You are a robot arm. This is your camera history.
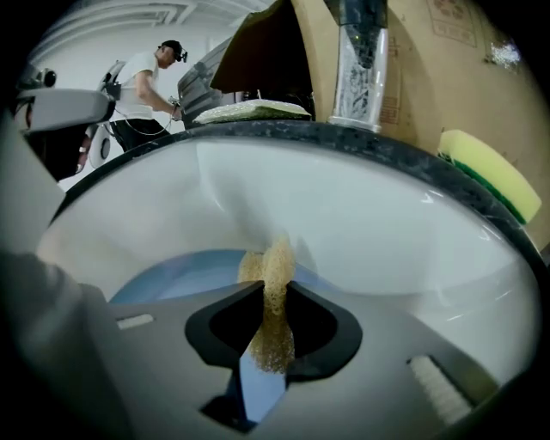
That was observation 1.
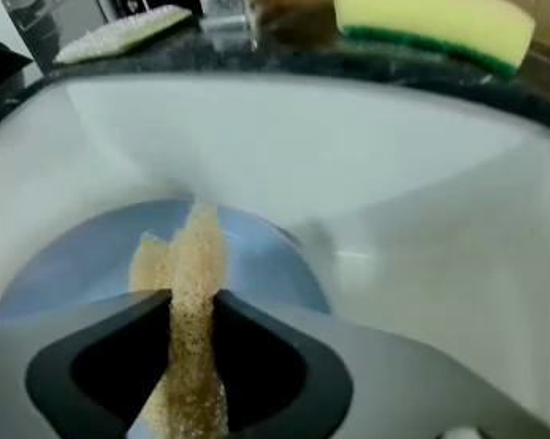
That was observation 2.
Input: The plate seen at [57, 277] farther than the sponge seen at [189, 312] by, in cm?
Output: 6.1
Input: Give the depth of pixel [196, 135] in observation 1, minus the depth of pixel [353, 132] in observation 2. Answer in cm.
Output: 2.0
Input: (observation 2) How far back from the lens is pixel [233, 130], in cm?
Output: 15.3
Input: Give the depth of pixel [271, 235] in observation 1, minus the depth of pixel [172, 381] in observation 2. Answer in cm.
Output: 5.2
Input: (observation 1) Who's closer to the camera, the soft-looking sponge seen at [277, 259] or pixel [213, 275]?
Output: soft-looking sponge seen at [277, 259]
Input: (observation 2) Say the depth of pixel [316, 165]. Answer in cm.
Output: 15.1
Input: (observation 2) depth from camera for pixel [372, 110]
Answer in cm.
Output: 11.4
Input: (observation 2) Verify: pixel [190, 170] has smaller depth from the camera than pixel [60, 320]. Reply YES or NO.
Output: NO
